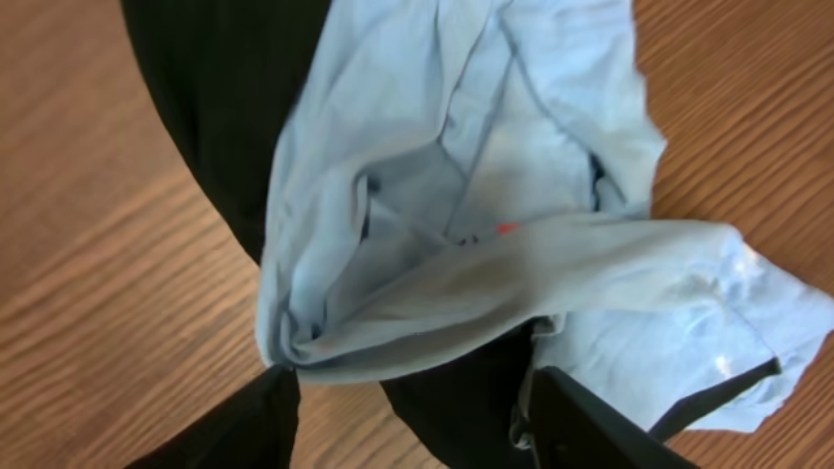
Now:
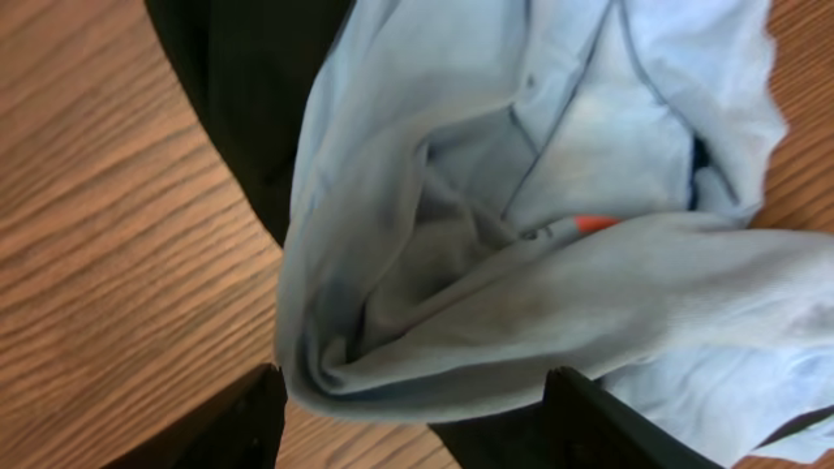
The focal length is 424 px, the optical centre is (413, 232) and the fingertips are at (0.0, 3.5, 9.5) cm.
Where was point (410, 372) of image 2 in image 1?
[359, 343]
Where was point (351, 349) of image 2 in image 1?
[316, 332]
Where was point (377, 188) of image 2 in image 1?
[328, 210]
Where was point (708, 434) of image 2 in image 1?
[620, 392]
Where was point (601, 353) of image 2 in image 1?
[501, 317]
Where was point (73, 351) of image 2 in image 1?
[90, 378]
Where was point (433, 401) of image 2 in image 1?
[377, 363]
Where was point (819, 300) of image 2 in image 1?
[691, 271]
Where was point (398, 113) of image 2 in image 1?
[343, 154]
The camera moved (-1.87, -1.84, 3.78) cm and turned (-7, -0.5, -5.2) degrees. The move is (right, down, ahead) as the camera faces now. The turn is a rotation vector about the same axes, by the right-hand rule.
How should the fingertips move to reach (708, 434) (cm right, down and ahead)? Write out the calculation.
Match in image 1: (620, 392)
Lens distortion: small
Without the rotation = (620, 392) rotated by (7, 0.5, 5.2) degrees = (604, 353)
Shift in x = 604 - 708 = -104 px
Pixels from centre = 604 - 413 = 191 px
Depth = (focal length · move right - pixels from centre · move ahead) / shift = (424 · (-1.87) - 191 · 3.78) / (-104) = (-792.88 - 721.98) / (-104) = -1514.86 / (-104) = 14.6 cm
Right of the camera = (x - centre x) · depth / focal length = (708 - 413) · 14.6 / 424 = 10.2 cm
Down from the camera = (y - centre y) · depth / focal length = (434 - 232) · 14.6 / 424 = 7.0 cm
From the fingertips = (right, down, depth) - fingertips = (10.2, 7.0, 14.6) - (0.0, 3.5, 9.5) = (10.2, 3.5, 5.1) cm
Between the fingers? no
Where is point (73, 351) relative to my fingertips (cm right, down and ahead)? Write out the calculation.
Match in image 1: (90, 378)
Lens distortion: small
Without the rotation = (90, 378) rotated by (7, 0.5, 5.2) degrees = (96, 293)
Shift in y = 293 - 351 = -58 px
Pixels from centre = 293 - 232 = 61 px
Depth = (focal length · move down - pixels from centre · move ahead) / shift = (424 · (-1.84) - 61 · 3.78) / (-58) = (-780.16 - 230.58) / (-58) = -1010.74 / (-58) = 17.4 cm
Right of the camera = (x - centre x) · depth / focal length = (73 - 413) · 17.4 / 424 = -14.0 cm
Down from the camera = (y - centre y) · depth / focal length = (351 - 232) · 17.4 / 424 = 4.9 cm
From the fingertips = (right, down, depth) - fingertips = (-14.0, 4.9, 17.4) - (0.0, 3.5, 9.5) = (-14.0, 1.4, 7.9) cm
Between the fingers? no
